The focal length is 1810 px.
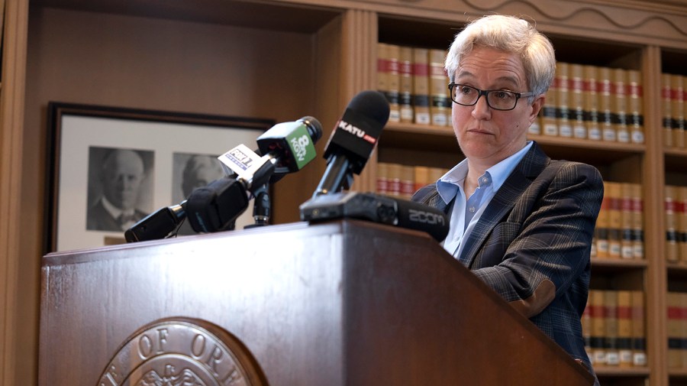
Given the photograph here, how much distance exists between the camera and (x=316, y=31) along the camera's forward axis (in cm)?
716

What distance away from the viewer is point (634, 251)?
7301 millimetres

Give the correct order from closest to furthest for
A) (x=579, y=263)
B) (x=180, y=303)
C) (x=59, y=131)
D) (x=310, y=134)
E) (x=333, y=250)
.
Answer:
(x=333, y=250), (x=180, y=303), (x=310, y=134), (x=579, y=263), (x=59, y=131)

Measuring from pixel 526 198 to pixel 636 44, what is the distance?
14.7 ft

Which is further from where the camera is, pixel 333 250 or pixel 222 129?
pixel 222 129

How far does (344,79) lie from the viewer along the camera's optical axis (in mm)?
6559

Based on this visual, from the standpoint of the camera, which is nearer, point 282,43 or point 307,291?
point 307,291

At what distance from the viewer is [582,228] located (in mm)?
2926

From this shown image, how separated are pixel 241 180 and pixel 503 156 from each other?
4.42 ft

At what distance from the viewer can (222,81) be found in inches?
272

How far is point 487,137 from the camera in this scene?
3496 millimetres

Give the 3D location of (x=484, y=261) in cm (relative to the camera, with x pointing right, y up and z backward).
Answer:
(24, -11, -302)

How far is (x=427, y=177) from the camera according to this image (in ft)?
22.7

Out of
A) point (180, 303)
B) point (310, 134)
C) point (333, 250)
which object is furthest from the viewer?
point (310, 134)

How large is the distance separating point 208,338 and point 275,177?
0.64 metres

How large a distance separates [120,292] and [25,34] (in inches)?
156

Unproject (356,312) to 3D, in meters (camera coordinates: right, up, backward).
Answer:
(0.01, -0.11, -1.67)

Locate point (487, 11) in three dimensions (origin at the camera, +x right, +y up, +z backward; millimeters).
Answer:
(557, 700, -7008)

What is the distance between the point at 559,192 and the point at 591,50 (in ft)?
15.5

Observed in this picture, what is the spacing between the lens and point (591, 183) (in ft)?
10.0

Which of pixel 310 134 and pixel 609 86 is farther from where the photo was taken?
pixel 609 86

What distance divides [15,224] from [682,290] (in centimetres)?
344

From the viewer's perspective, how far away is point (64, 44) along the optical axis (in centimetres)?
655
